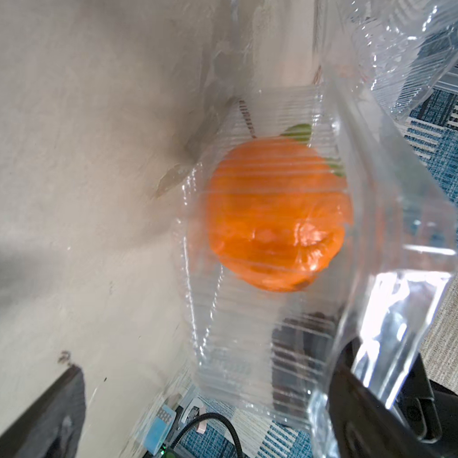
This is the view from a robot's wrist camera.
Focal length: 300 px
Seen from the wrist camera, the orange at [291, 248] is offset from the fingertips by 34 mm to the right.
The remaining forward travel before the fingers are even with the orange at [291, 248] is 41 mm.
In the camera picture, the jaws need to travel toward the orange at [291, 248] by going up.
